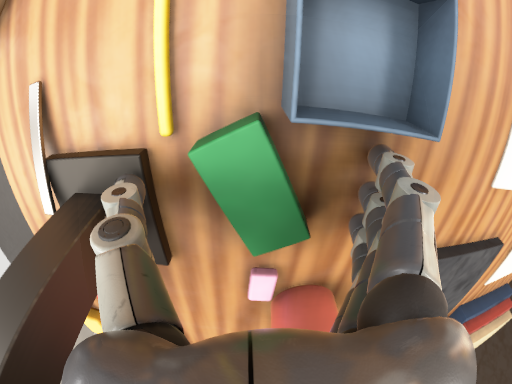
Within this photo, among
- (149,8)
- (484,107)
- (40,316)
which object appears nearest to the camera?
(40,316)

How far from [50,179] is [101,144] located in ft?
0.249

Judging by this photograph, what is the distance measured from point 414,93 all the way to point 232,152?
13.7 cm

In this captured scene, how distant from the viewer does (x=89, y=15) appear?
0.101 m

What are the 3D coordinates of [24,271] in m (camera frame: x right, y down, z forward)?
(-0.147, 0.050, 0.083)

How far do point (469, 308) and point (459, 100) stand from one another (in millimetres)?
553

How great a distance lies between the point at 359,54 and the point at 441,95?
60mm

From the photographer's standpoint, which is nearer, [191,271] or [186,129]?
[186,129]

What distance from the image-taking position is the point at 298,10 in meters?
0.078

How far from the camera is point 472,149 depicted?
0.155m

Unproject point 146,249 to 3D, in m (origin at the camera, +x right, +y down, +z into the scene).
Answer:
(-0.055, 0.029, 0.102)

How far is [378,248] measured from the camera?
0.218 feet

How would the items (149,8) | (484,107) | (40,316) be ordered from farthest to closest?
(484,107), (149,8), (40,316)

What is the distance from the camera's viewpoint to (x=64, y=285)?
9.8cm

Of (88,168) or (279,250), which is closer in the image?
(88,168)

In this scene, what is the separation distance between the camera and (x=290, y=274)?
23.6cm

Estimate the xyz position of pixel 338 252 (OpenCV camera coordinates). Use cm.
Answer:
(8.6, 6.3, 21.9)

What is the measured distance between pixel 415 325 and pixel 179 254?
22.3 cm

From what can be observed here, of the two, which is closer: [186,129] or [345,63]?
[345,63]

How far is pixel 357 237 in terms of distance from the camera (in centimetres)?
15.1

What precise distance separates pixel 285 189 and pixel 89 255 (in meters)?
0.149

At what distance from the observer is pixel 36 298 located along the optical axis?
73 mm

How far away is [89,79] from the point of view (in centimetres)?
12.9
